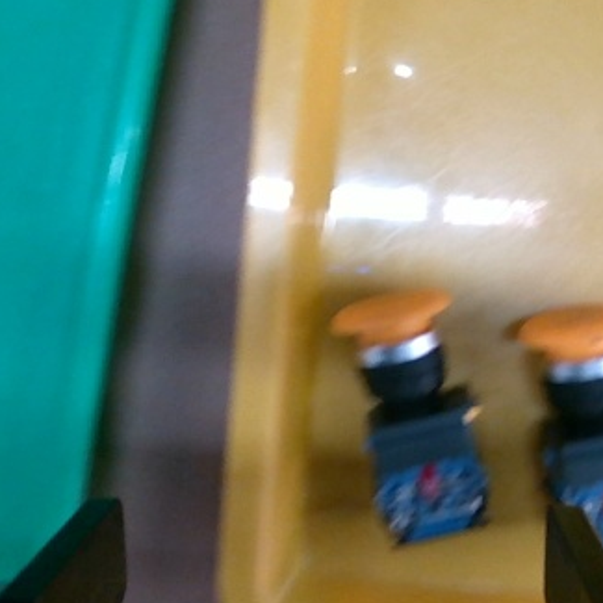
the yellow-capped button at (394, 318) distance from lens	23.0 cm
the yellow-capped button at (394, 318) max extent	3.8 cm
